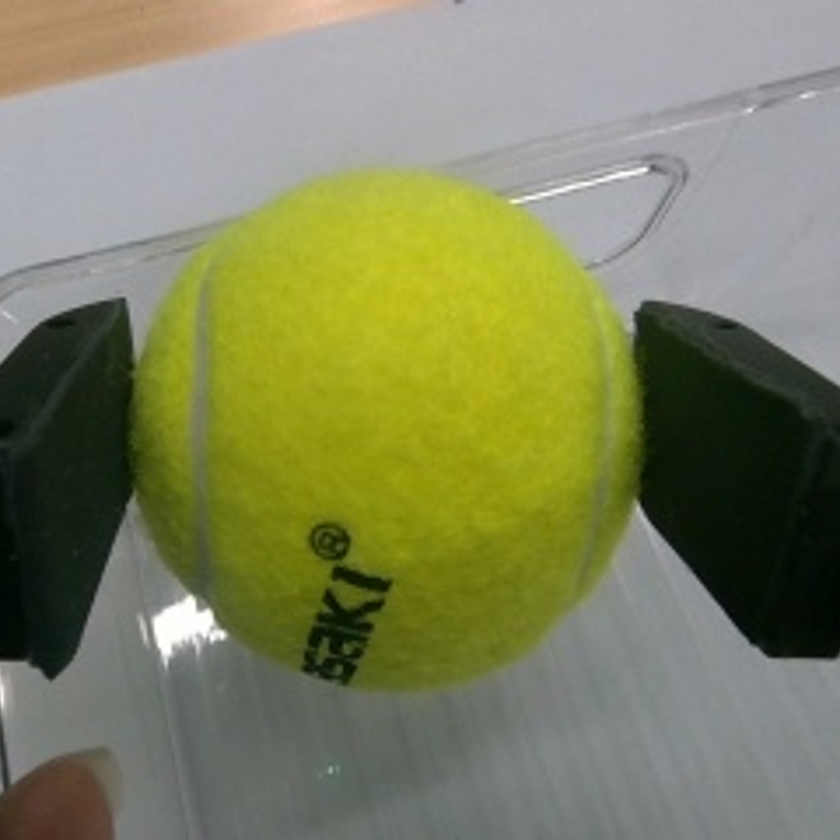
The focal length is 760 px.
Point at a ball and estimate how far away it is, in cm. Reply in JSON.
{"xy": [386, 428], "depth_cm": 8.3}
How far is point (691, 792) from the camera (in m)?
0.143
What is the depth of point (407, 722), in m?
0.147
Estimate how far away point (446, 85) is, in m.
0.224
